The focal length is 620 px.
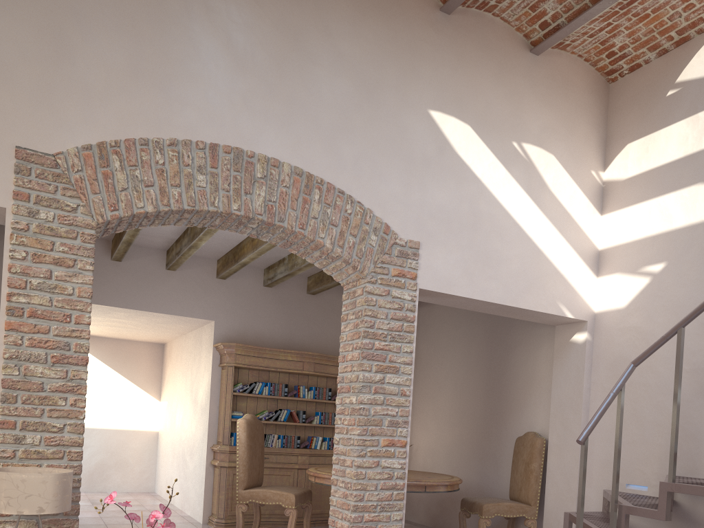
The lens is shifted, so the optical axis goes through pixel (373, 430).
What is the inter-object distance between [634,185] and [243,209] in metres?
3.37

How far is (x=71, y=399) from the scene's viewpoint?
355 centimetres

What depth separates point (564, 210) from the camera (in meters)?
5.35

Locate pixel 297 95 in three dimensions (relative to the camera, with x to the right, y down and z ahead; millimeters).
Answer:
(-506, -2232, 4158)

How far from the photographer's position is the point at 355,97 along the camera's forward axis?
436cm

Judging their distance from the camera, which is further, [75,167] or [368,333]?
[368,333]

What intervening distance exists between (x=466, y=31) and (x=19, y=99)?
3254mm

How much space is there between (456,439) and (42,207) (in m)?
4.94

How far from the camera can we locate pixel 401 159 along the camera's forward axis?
4.56 meters

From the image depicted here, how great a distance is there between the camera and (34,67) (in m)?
3.42

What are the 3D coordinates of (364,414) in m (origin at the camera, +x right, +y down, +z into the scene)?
(-0.06, -0.12, 4.46)

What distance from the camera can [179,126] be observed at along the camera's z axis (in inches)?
149

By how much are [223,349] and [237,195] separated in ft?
9.41

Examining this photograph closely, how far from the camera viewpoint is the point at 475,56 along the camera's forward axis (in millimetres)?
4850

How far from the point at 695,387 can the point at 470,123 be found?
2661 mm

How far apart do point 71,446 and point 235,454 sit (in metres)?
3.13

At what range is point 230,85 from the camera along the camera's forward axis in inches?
155

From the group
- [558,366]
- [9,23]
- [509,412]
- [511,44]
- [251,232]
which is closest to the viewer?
[9,23]

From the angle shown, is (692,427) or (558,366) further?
(558,366)

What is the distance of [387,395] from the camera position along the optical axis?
4558 millimetres

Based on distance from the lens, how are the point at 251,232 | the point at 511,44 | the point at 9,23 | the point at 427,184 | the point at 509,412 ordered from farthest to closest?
the point at 509,412
the point at 511,44
the point at 427,184
the point at 251,232
the point at 9,23

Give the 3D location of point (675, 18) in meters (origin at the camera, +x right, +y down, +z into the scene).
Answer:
(2.31, -3.15, 4.77)

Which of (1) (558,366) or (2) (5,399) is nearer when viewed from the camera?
(2) (5,399)
